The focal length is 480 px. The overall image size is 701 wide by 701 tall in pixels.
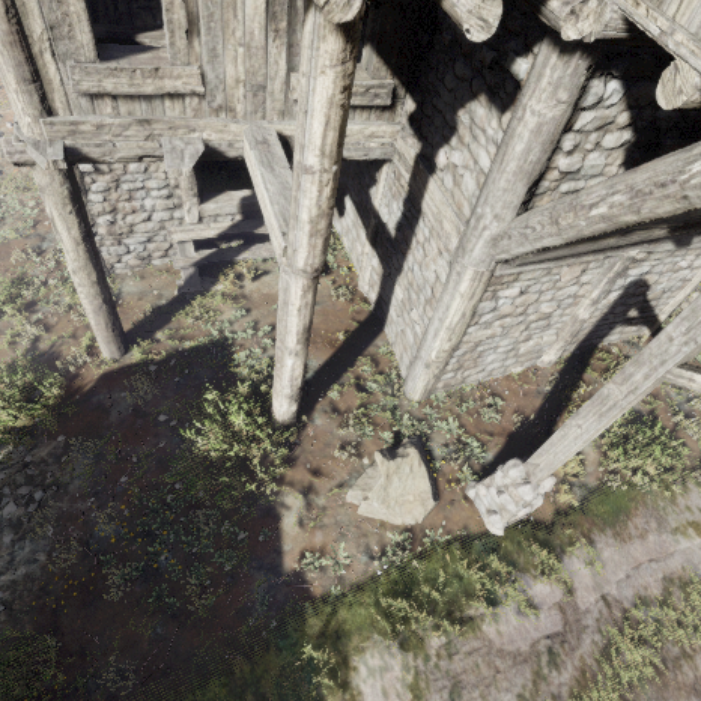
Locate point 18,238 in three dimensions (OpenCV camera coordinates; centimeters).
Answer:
(-726, -250, 1143)

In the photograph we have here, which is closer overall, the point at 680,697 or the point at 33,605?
the point at 680,697

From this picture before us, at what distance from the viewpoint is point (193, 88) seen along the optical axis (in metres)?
5.89

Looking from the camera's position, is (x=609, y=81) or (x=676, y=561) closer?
(x=609, y=81)

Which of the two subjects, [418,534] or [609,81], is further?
[418,534]

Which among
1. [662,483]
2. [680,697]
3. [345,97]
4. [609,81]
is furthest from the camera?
[662,483]

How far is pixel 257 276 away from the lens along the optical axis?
1028cm

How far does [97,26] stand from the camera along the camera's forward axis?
7340 mm

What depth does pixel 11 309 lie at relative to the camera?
977 cm

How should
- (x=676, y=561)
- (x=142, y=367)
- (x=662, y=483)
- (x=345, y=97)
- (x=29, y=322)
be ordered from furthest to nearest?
(x=29, y=322) > (x=142, y=367) > (x=662, y=483) > (x=676, y=561) > (x=345, y=97)

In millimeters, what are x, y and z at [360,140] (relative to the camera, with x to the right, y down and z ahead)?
(179, -3063, 6980)

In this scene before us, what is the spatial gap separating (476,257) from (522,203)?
888mm

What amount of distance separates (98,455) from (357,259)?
5.72 m

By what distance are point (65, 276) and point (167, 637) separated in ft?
24.5

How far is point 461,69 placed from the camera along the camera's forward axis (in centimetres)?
542

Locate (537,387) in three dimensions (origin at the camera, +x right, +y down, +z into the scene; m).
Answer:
(3.47, 0.67, 8.55)

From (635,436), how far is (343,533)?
201 inches

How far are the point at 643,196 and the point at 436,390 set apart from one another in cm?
519

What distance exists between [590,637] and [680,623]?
137cm

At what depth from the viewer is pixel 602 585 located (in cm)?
647

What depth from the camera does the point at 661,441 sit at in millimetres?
8008

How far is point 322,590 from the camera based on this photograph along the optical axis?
6750 mm

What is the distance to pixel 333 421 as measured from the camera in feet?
26.8
